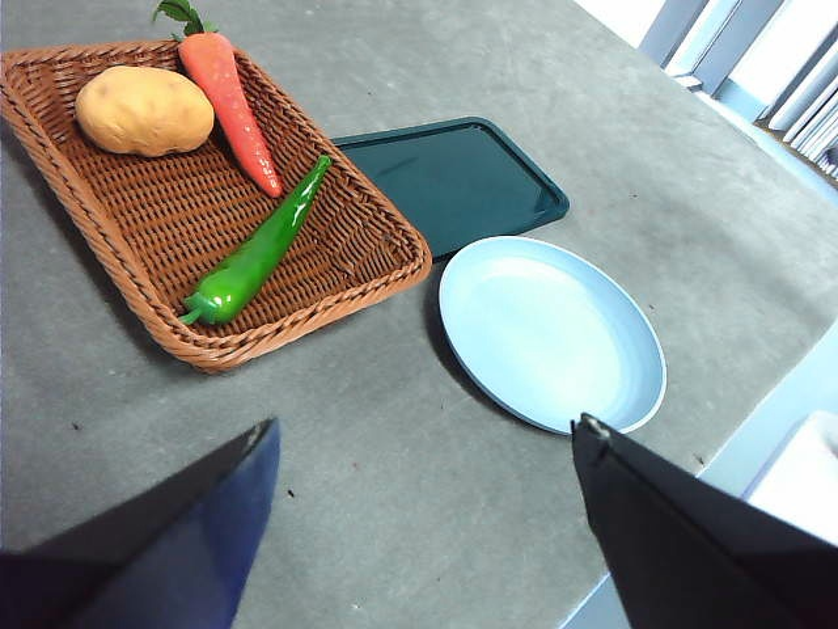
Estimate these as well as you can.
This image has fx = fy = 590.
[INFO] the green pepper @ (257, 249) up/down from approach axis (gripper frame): down 3cm
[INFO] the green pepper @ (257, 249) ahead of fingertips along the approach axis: 27cm
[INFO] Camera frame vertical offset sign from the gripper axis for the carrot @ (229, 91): up
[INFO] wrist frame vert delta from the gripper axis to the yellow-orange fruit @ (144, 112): up 6cm
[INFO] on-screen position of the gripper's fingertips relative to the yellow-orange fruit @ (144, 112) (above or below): below
